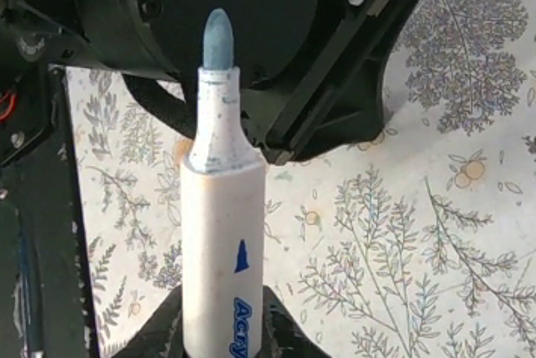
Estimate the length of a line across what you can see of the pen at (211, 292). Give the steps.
True size ≈ 1.2 cm
Endpoints: (183, 292), (261, 292)
Apparent size = 261 − 183 = 78 px
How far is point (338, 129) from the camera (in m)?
0.327
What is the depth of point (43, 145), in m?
0.566
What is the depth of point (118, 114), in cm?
51.9
